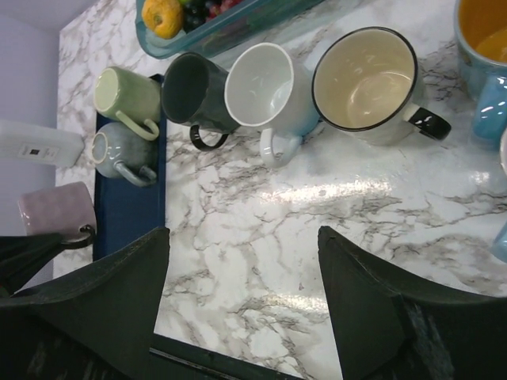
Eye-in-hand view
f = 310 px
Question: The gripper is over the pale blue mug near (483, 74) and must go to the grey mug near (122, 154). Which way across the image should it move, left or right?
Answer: left

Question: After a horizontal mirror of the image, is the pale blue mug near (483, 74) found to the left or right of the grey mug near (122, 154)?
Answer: left

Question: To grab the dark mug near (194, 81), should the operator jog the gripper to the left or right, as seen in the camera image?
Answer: left

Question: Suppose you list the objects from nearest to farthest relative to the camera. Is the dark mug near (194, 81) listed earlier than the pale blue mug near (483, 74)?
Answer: no

